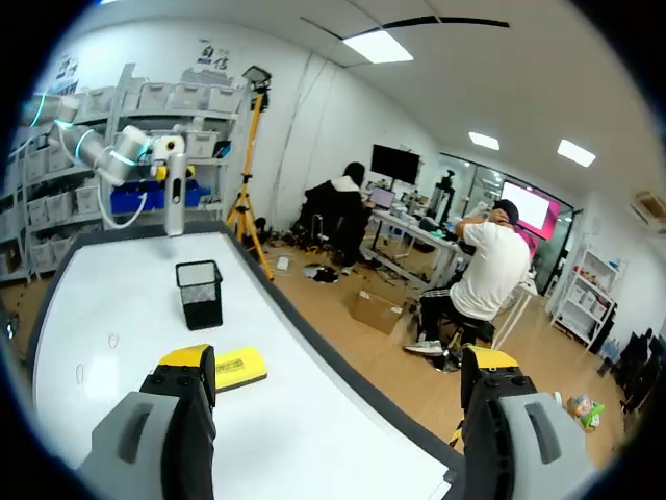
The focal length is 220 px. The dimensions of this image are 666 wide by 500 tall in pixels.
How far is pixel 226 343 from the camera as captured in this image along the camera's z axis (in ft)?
1.014

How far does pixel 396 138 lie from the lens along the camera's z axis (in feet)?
12.327

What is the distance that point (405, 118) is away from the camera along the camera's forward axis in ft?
12.075

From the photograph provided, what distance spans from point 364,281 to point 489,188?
454.2cm

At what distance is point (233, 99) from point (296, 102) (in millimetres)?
1095

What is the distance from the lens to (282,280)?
193.3 cm

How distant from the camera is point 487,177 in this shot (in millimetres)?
4355

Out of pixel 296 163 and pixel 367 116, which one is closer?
pixel 296 163

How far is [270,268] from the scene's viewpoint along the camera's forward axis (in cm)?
207.5

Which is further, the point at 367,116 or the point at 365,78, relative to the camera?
the point at 367,116

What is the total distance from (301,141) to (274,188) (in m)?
0.712

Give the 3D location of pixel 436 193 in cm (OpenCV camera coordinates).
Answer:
(187.4, -117.6, 378.5)

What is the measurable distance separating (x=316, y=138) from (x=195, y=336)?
294.2cm

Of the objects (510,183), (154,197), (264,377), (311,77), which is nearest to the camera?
(264,377)

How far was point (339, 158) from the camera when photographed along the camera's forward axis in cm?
309.8

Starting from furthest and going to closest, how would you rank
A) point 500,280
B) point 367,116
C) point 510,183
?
point 367,116 → point 510,183 → point 500,280

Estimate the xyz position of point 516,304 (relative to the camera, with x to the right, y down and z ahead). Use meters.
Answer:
(1.672, 0.467, 1.517)

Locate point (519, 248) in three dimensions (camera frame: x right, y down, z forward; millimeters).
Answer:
(1074, -38, 972)

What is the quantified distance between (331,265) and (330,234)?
2.137ft

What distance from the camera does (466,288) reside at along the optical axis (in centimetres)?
120.5

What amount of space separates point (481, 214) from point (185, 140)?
10.712 ft

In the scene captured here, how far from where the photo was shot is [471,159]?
451.6 centimetres

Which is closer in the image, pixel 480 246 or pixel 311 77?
pixel 480 246
